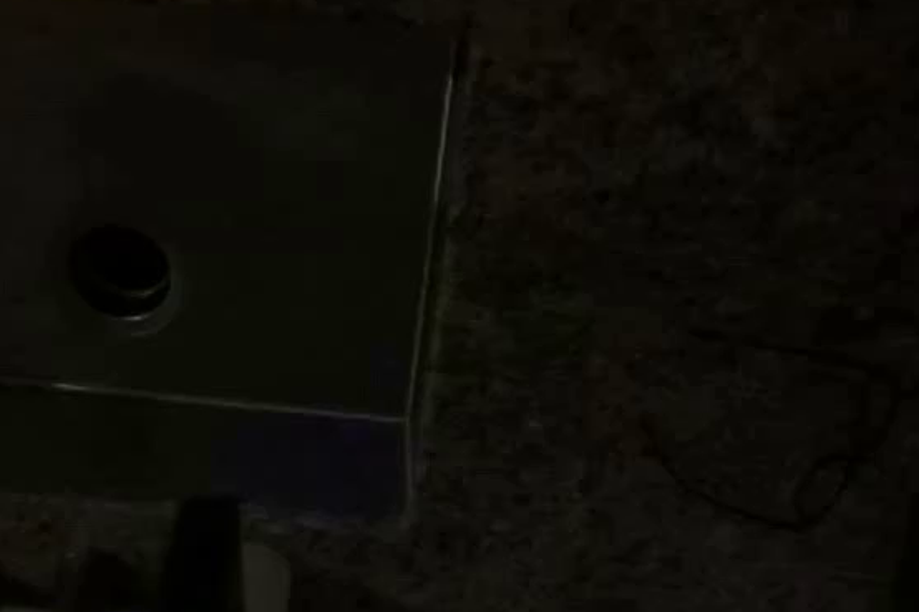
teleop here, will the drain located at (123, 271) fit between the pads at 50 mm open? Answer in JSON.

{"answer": false}

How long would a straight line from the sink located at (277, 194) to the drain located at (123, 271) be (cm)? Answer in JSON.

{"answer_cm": 15.4}

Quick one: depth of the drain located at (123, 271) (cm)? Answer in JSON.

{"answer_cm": 102.2}

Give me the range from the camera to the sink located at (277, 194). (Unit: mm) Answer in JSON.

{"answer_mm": 967}

